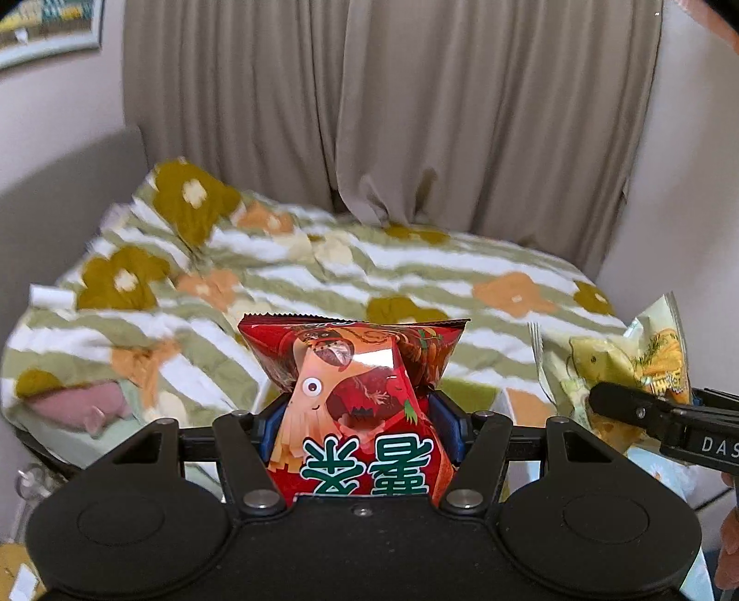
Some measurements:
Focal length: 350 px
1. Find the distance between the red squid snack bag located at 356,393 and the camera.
Roughly 11 cm.
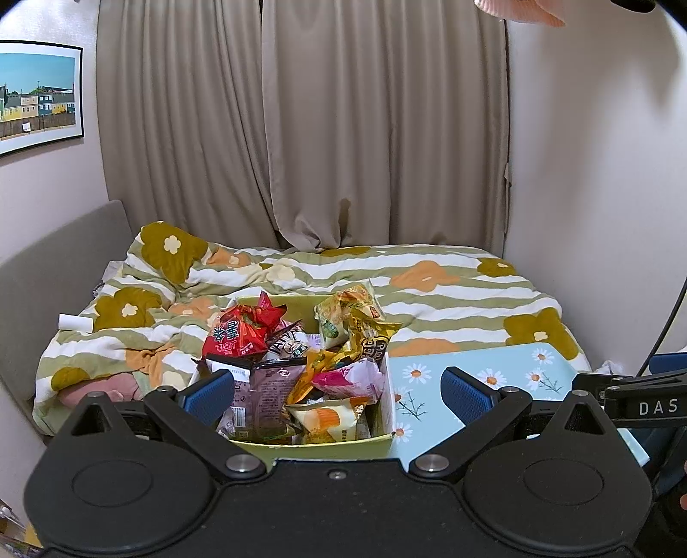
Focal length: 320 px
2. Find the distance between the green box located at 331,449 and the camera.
Roughly 31 cm.
